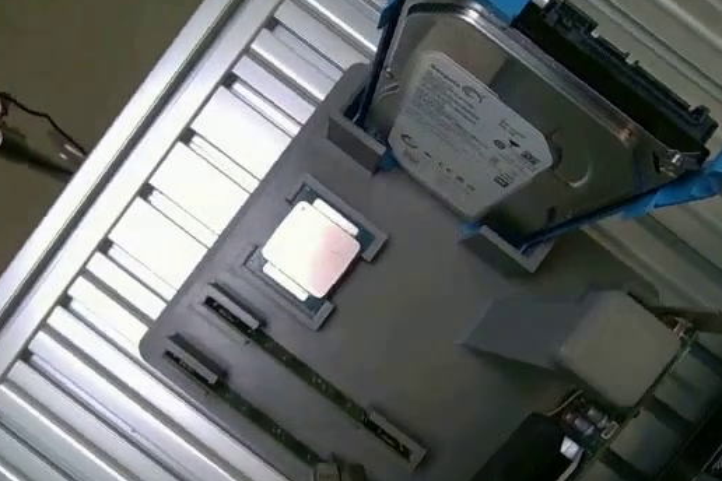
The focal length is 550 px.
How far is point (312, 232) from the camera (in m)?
0.29
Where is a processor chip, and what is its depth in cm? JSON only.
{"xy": [311, 255], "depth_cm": 29.4}
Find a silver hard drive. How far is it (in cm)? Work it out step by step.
Pixel: (480, 113)
Opposite edges: (389, 55), (611, 204)
Span in pixels = sqrt((611 - 389)**2 + (204 - 55)**2) = 267 px
Physical span ~ 9.7 cm
Depth = focal length * physical span / span in pixels = 550 * 9.7 / 267 = 20.0 cm
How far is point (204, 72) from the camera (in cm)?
31.6
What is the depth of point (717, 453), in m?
0.29
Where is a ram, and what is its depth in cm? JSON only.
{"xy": [305, 379], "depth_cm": 30.9}
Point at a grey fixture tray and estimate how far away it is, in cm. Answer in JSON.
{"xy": [437, 304], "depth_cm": 30.6}
